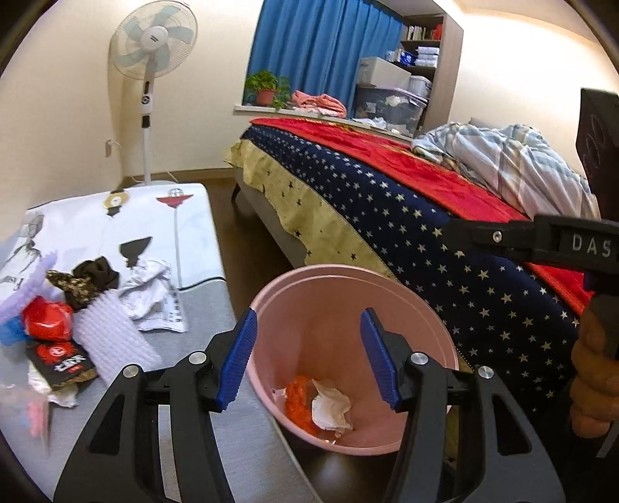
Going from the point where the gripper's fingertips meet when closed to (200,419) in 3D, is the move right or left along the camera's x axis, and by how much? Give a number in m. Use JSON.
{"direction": "left", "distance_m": 0.030}

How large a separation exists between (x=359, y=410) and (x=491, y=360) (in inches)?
11.43

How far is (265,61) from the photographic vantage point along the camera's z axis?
1580 mm

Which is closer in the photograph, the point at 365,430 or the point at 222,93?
the point at 365,430

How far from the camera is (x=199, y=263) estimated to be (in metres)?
0.274

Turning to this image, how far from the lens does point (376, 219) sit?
0.354 meters

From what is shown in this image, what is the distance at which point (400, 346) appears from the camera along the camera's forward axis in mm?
82

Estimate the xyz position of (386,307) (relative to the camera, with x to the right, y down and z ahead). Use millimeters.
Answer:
(112, 80, 333)

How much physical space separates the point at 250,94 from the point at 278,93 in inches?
8.95

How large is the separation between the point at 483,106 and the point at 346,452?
2920 millimetres

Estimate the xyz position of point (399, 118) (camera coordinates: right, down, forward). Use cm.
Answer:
(86.1, -128.8, 191.2)

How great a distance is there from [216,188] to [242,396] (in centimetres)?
141.1

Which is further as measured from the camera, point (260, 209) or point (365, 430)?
point (260, 209)

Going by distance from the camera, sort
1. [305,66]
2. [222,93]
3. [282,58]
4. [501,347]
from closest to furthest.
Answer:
[501,347] → [222,93] → [282,58] → [305,66]

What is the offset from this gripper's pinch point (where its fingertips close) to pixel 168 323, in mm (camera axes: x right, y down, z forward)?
(-138, 34, 66)

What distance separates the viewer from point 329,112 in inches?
61.02

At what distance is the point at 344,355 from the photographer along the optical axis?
1.304 feet

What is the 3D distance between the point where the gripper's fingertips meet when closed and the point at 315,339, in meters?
0.279

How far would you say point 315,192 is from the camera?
18.98 inches

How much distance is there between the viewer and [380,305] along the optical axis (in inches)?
13.29

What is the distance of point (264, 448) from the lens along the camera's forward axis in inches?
4.88

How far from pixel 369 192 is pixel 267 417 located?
0.332m

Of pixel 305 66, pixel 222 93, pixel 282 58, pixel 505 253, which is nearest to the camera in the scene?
pixel 505 253

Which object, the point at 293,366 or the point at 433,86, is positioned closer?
the point at 293,366

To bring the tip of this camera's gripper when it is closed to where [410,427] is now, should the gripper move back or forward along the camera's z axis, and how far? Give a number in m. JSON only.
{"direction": "back", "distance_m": 0.083}

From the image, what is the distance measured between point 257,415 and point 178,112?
1525mm

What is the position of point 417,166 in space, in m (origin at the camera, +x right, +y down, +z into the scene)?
(0.205, -0.164, 0.401)
